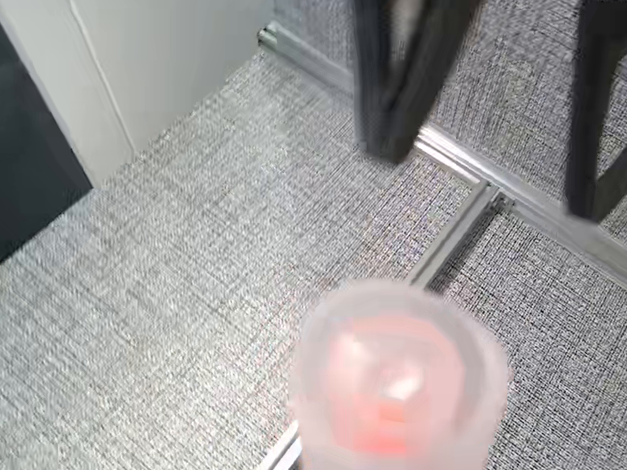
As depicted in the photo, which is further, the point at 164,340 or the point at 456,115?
the point at 456,115

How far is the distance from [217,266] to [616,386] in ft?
1.928

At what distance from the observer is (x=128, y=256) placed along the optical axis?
810 mm

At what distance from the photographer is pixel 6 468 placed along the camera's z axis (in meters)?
0.657

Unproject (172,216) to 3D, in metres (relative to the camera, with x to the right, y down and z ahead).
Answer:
(-0.205, -0.020, 0.846)

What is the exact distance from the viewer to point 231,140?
0.925 meters

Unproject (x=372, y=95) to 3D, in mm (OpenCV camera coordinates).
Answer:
(16, -32, 136)

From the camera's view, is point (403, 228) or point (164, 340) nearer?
point (164, 340)

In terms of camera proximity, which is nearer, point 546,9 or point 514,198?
point 546,9

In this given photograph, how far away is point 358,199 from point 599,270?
1.278 feet

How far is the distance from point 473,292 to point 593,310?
7.18 inches

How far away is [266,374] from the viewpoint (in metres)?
0.717

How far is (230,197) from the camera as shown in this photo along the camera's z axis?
0.866 metres

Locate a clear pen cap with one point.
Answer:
(394, 439)

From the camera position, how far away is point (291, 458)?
639mm

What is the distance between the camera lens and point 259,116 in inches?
37.56

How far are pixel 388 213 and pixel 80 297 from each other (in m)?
0.459

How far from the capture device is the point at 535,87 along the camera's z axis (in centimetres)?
71.8
